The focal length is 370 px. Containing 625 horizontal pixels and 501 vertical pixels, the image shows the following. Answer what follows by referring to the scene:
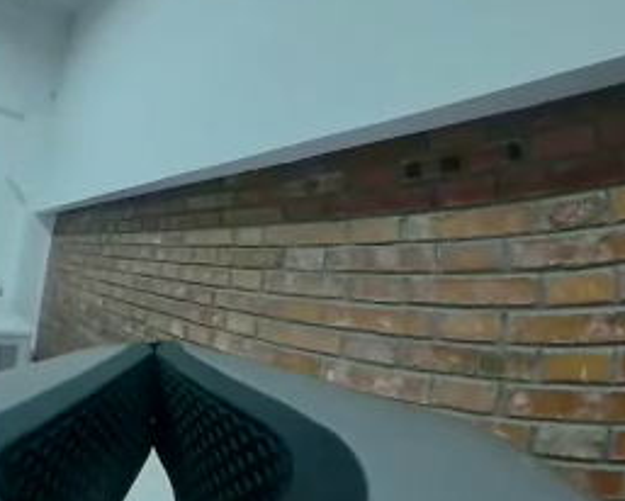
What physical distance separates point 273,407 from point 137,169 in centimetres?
126.6

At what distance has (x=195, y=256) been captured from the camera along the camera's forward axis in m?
1.13

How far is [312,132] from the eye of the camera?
2.463ft

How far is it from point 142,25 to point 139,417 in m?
1.73

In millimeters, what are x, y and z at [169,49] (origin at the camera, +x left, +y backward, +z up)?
(480, -1132, 729)

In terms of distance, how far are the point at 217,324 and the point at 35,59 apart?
99.22 inches

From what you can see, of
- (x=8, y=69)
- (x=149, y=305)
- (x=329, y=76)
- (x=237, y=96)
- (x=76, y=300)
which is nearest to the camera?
(x=329, y=76)

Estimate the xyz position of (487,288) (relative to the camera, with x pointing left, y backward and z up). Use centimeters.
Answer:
(-30.5, -68.1, -7.0)

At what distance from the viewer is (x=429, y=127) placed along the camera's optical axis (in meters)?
0.69

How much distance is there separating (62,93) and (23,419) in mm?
2758

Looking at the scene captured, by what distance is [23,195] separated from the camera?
75.55 inches

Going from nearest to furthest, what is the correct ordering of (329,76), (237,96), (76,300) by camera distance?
(329,76)
(237,96)
(76,300)

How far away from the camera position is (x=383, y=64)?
666 millimetres

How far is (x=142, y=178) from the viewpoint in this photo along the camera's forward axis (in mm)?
1125

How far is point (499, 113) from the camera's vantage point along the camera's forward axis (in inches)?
26.73

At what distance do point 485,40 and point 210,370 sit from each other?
66.4 cm

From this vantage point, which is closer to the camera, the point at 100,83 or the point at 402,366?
the point at 402,366

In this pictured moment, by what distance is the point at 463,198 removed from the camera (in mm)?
717

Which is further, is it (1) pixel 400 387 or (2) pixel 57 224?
(2) pixel 57 224

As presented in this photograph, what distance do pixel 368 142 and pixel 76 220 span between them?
1768 mm

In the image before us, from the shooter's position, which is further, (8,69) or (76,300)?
(8,69)

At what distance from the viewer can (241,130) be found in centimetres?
87.3

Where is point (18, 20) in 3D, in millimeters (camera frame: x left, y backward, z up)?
(2089, -1767, 1713)
